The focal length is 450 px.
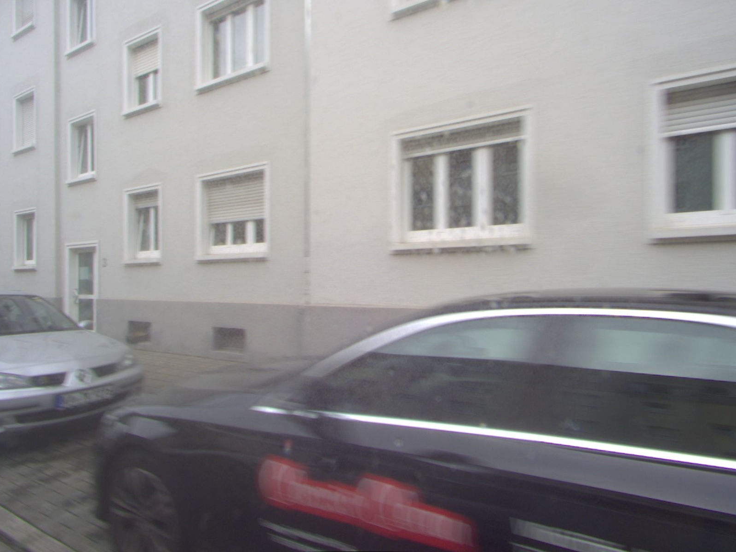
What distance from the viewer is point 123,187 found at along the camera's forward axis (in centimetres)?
979

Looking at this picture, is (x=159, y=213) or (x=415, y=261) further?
(x=159, y=213)

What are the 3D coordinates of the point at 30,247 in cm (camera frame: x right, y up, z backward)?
(-961, 79, -1259)

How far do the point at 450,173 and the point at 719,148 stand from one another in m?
2.79

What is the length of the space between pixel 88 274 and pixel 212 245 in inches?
191

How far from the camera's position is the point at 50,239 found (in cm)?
1142

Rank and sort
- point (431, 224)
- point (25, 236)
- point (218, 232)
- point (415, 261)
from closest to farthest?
point (415, 261), point (218, 232), point (25, 236), point (431, 224)

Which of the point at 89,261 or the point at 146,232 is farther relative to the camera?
the point at 89,261

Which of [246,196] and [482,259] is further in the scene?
[246,196]

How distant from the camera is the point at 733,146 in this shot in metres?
4.59

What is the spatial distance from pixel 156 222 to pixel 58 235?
380cm

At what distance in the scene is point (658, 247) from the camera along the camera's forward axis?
4704 mm

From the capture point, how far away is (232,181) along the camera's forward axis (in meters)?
8.31

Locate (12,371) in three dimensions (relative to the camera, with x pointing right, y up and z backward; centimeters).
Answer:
(-299, -77, -370)

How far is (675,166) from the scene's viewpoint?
4.79 meters

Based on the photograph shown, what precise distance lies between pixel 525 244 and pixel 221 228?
19.6 feet

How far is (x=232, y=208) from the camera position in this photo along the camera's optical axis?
832 cm

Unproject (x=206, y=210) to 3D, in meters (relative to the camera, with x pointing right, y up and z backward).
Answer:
(-3.10, 1.20, -8.57)

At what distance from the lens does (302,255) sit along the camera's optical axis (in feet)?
23.7

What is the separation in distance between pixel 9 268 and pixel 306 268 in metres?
10.7

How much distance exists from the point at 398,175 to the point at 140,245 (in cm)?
661

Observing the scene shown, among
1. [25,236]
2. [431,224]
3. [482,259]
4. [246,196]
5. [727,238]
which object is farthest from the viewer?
[431,224]

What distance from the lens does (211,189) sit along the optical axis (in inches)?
338
